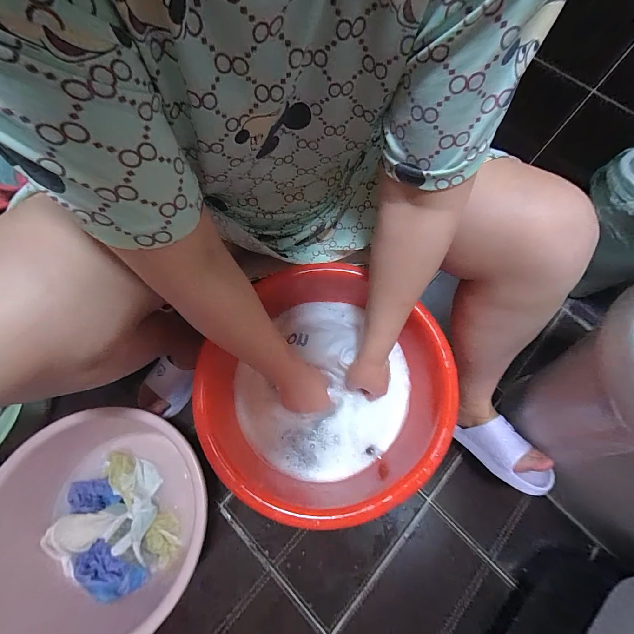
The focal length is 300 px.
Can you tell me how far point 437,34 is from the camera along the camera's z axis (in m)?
0.202

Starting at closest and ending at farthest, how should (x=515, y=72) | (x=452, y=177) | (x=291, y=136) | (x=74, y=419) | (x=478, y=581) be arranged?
(x=515, y=72)
(x=452, y=177)
(x=291, y=136)
(x=74, y=419)
(x=478, y=581)

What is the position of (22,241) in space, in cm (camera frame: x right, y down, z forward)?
(-25.9, -6.6, 26.1)

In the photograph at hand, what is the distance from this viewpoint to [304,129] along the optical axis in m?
0.294

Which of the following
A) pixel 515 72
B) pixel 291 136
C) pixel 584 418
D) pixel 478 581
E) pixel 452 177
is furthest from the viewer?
pixel 478 581

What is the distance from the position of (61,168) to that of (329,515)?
1.321 ft

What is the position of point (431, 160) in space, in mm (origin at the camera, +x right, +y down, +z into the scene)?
(101, -139, 263)

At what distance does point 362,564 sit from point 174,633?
1.204ft

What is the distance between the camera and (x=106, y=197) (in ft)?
0.654

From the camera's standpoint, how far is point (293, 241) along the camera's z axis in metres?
0.458

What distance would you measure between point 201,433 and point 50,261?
242 millimetres

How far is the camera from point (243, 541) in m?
0.586

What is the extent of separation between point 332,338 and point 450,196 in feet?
0.896

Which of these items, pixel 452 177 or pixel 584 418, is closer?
pixel 452 177

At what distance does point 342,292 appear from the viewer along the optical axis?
513mm

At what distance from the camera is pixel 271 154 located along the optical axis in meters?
0.313

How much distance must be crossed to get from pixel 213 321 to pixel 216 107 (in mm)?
188

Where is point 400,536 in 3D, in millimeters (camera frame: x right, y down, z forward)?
(169, 443, 599)

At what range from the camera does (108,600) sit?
1.689 ft

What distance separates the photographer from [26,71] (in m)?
0.146

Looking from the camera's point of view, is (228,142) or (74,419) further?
(74,419)

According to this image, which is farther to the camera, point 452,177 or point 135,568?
point 135,568

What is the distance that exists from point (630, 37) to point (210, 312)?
0.979 metres
